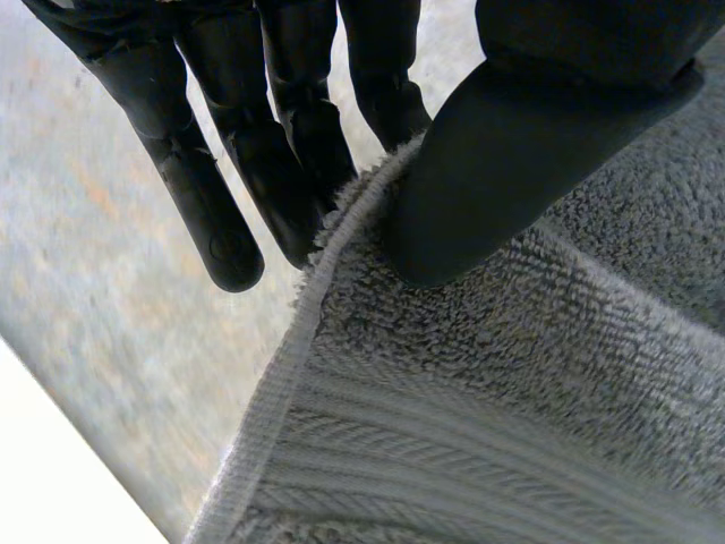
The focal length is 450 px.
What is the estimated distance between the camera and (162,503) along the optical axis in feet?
2.167

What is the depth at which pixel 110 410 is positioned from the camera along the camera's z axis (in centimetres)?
65.2

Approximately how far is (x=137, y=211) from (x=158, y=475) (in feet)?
1.302

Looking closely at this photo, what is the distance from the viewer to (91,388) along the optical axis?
64.8cm

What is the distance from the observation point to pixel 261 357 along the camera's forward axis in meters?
0.691

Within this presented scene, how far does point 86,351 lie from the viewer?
2.127 feet

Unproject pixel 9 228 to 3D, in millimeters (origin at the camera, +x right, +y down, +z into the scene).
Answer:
(-510, -68, 635)

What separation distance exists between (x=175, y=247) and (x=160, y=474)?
341 mm

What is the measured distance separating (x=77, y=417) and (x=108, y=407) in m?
0.043

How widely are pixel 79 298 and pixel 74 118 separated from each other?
10.46 inches

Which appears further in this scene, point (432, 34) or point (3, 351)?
point (432, 34)

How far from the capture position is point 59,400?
641 mm

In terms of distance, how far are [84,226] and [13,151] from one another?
143 mm

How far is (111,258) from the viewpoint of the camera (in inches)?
25.83

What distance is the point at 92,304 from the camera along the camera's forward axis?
2.135ft

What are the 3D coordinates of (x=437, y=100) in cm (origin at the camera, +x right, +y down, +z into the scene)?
(12.5, -29.6, 74.7)

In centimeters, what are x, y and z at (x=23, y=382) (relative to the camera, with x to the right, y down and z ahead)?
(-48.6, 15.2, 62.9)

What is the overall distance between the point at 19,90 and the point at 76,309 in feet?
1.074

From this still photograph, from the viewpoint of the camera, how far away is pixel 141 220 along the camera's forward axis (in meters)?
0.663
